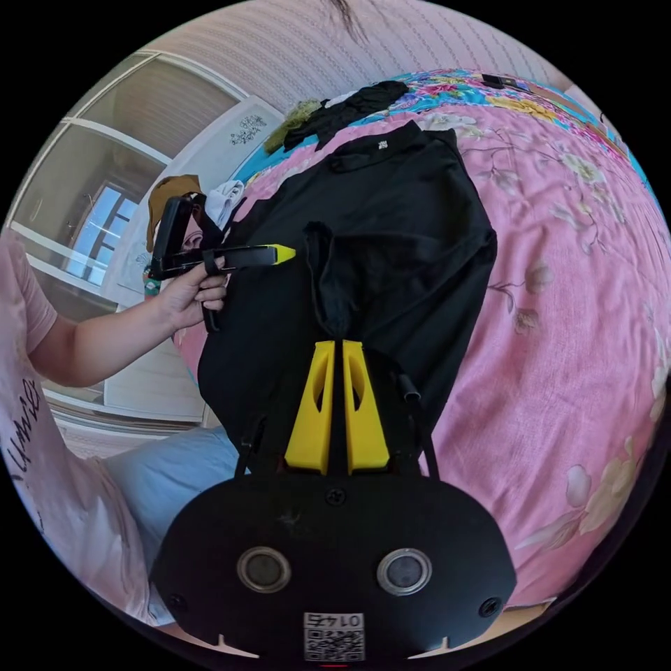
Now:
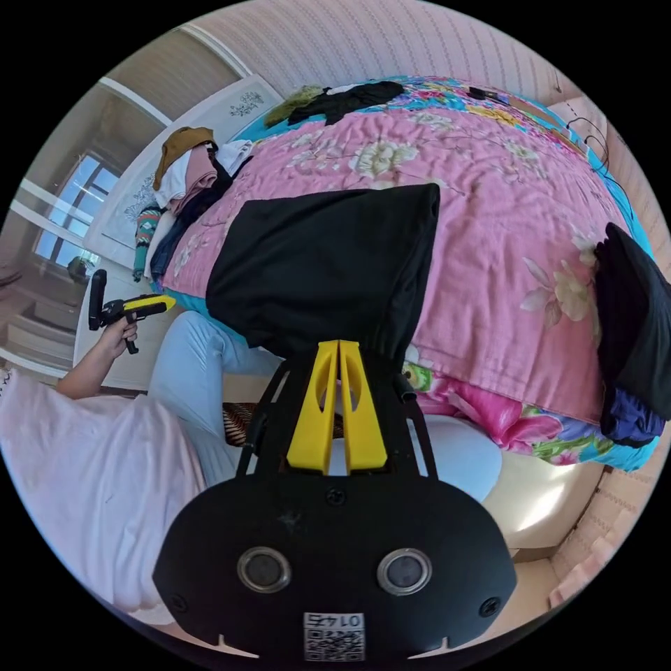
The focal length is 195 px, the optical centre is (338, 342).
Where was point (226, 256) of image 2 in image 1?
[208, 352]
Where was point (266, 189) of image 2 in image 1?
hidden
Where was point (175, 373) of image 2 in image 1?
[180, 459]
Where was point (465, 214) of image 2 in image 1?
[504, 364]
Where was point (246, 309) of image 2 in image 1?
[227, 423]
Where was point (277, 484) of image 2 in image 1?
on the gripper
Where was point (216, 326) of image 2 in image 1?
hidden
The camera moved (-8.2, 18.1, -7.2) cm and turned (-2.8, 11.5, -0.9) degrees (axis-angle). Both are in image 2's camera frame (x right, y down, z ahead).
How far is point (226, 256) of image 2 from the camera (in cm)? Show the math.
In image 1: (208, 352)
Lens distortion: too large to triangulate
Depth ≈ 35.0 cm
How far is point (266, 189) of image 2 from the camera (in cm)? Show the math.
In image 1: hidden, so can't triangulate
Depth ≈ 37.6 cm
